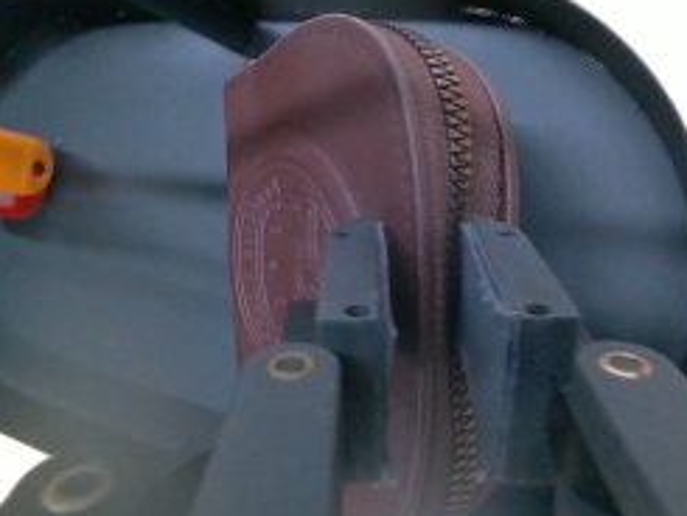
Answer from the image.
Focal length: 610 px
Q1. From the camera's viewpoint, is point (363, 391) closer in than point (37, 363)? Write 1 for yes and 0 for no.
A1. 1

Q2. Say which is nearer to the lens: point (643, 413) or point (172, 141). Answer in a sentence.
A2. Depth-wise, of point (643, 413) and point (172, 141), the nearer is point (643, 413).

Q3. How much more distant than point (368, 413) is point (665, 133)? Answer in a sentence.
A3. Along the optical axis, point (665, 133) lies beyond point (368, 413) by 6.5 centimetres.

